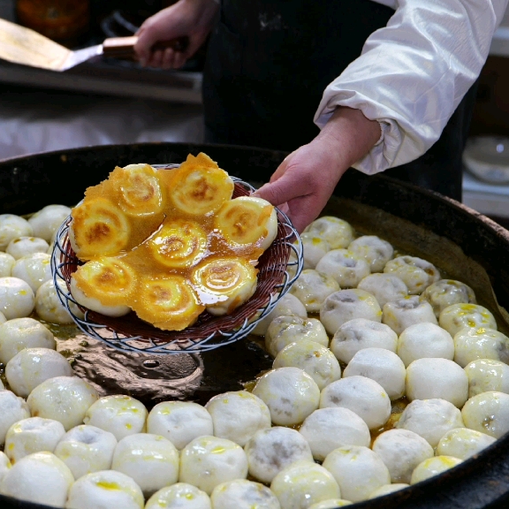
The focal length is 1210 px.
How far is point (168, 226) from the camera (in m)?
1.195
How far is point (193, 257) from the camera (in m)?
1.167
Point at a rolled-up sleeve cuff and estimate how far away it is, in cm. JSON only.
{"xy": [370, 112], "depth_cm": 123.3}
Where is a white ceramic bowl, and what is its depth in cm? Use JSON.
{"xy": [499, 158], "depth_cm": 209.9}
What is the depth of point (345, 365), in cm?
123.4
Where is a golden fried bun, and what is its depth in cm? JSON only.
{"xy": [168, 302], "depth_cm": 111.3}
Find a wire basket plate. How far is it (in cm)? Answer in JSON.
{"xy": [206, 324], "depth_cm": 113.1}
